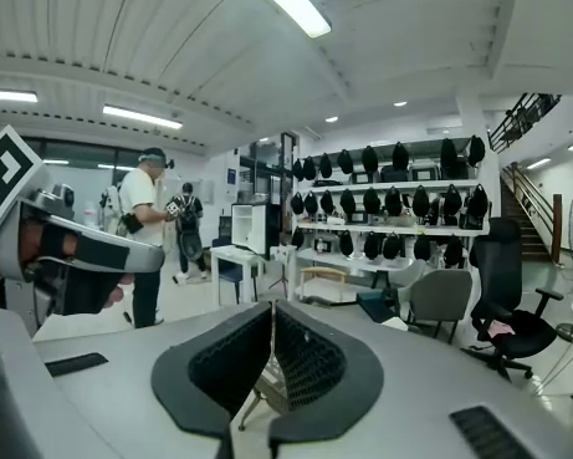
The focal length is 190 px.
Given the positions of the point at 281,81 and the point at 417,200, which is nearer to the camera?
the point at 417,200

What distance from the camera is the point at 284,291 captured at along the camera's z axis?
268.1 centimetres

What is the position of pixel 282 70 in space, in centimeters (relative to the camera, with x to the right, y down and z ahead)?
(-1.1, -192.9, 181.6)

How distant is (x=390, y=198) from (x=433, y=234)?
19.46 inches

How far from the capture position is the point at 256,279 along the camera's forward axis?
2532 mm

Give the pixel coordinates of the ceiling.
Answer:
(177, 31)

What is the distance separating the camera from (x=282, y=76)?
1.927 m

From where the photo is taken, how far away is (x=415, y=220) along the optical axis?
1736 mm

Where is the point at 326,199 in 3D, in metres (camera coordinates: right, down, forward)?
(0.428, -0.315, 1.968)

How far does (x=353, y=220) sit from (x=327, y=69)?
5.662 feet

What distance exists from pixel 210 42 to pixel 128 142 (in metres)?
3.250

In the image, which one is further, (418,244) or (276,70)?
(276,70)

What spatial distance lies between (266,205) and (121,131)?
4141mm

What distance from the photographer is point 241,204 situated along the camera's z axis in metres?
1.888

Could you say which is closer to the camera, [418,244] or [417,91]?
[418,244]

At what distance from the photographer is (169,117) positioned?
273.2cm

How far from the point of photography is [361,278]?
2462mm

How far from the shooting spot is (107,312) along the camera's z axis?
5.057 feet
